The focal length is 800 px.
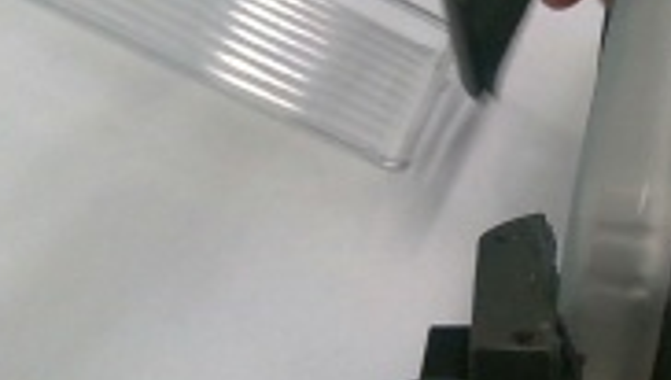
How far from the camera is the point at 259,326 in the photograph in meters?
0.267

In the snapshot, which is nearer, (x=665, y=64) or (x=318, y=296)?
(x=665, y=64)

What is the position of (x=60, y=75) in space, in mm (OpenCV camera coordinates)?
(-97, -40, 322)

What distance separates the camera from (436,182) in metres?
0.337

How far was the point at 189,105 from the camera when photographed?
0.330 metres

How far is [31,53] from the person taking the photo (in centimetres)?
32.6

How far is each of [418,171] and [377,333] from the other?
0.287ft

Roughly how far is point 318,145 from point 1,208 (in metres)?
0.115

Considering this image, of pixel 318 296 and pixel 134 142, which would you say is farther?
pixel 134 142

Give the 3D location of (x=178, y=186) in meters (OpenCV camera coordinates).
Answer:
(-0.053, 0.000, 0.300)

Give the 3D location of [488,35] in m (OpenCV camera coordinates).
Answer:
(0.026, -0.026, 0.134)

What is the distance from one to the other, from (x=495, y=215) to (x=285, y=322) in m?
0.109

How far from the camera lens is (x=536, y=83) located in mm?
409

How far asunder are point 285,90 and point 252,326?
119 millimetres

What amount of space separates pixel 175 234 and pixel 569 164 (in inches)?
7.33

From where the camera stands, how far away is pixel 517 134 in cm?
37.5

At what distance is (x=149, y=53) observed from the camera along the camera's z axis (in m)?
0.343

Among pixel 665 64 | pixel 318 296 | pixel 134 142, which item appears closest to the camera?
pixel 665 64

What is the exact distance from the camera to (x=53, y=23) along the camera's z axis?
13.42 inches

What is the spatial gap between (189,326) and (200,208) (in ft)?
0.163

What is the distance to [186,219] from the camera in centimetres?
29.1

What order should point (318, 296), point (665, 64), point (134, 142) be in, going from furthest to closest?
1. point (134, 142)
2. point (318, 296)
3. point (665, 64)
